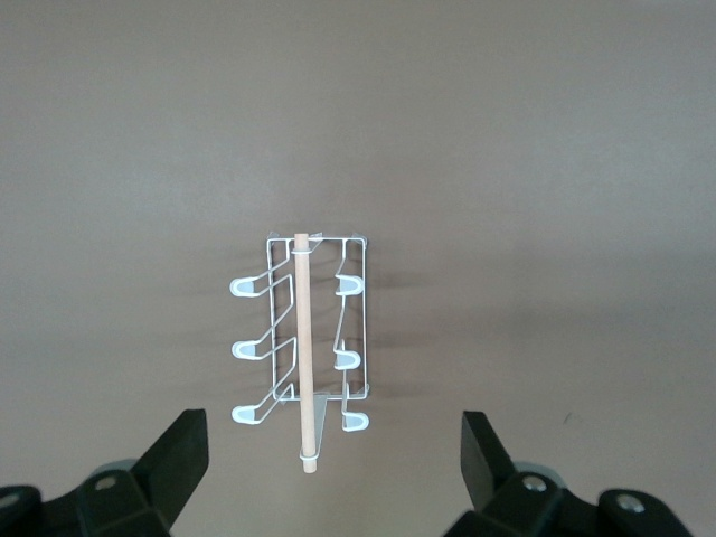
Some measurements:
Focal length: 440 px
I'm wondering how far the spot at x=305, y=484 is from the spot at x=618, y=299. (in centimeters)

About 52.6 cm.

How far does the camera sit from the spot at x=618, y=299, in centimeters?

About 60.8 cm.

Order the spot at x=305, y=484 and the spot at x=378, y=20 by distance to the camera: which is closest?

The spot at x=378, y=20.

Find the distance between the spot at x=47, y=253 and the camera. (in centimeters)

About 59.1 cm.

